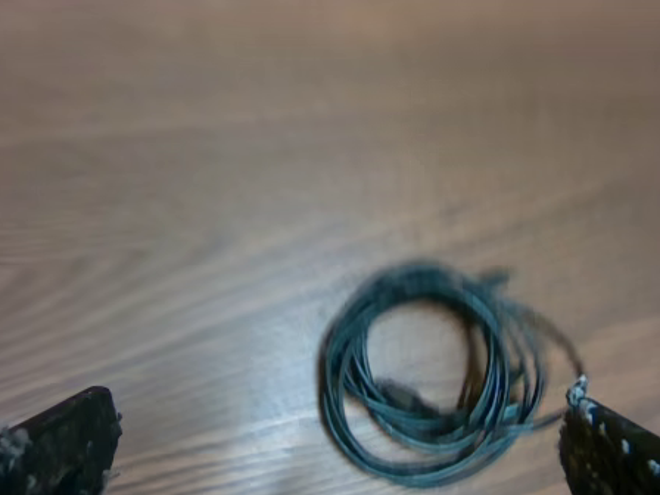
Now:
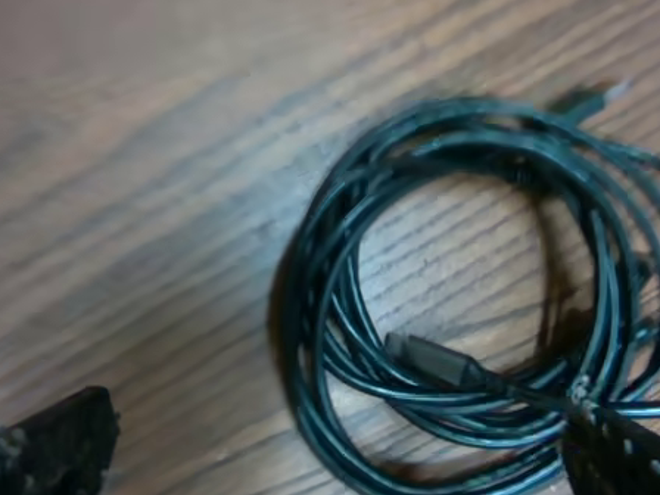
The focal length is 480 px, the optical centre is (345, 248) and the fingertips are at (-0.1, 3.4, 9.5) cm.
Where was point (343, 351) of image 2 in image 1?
[353, 380]
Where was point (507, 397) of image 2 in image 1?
[436, 418]
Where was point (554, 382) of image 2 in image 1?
[463, 420]
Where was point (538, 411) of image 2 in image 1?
[452, 428]
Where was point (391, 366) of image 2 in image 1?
[376, 390]
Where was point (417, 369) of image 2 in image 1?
[390, 397]
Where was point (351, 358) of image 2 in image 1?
[356, 383]
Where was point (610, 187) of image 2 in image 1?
[504, 328]
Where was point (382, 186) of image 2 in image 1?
[386, 297]
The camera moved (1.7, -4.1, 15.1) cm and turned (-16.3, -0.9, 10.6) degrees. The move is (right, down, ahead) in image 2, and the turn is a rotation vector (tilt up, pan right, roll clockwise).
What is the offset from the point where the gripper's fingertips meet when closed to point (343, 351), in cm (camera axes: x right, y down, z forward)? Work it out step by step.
Same point in image 1: (353, 380)
Lens distortion: small
Without the rotation = (353, 380) rotated by (16.3, 0.9, -10.6) degrees = (371, 237)
Parallax in y = 237 - 351 = -114 px
Pixels from centre = 237 - 248 = -11 px
Depth = (focal length * move down - pixels from centre * move ahead) / parallax = (480 * (-4.1) - (-11) * 15.1) / (-114) = (-1968 - (-166.1)) / (-114) = -1801.9 / (-114) = 15.8 cm
Right of the camera = (x - centre x) * depth / focal length = (343 - 345) * 15.8 / 480 = -0.1 cm
Down from the camera = (y - centre y) * depth / focal length = (351 - 248) * 15.8 / 480 = 3.4 cm
Offset = (right, down, depth) - fingertips = (-0.1, 3.4, 15.8) - (-0.1, 3.4, 9.5) = (0.0, 0.0, 6.3) cm
Would the fingertips close on that exact spot? no
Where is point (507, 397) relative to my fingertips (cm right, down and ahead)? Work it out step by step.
Same point in image 1: (436, 418)
Lens distortion: small
Without the rotation = (436, 418) rotated by (16.3, 0.9, -10.6) degrees = (455, 257)
Parallax in y = 257 - 397 = -140 px
Pixels from centre = 257 - 248 = 9 px
Depth = (focal length * move down - pixels from centre * move ahead) / parallax = (480 * (-4.1) - 9 * 15.1) / (-140) = (-1968 - 135.9) / (-140) = -2103.9 / (-140) = 15.0 cm
Right of the camera = (x - centre x) * depth / focal length = (507 - 345) * 15.0 / 480 = 5.1 cm
Down from the camera = (y - centre y) * depth / focal length = (397 - 248) * 15.0 / 480 = 4.7 cm
Offset = (right, down, depth) - fingertips = (5.1, 4.7, 15.0) - (-0.1, 3.4, 9.5) = (5.2, 1.3, 5.5) cm
Would the fingertips close on that exact spot? no
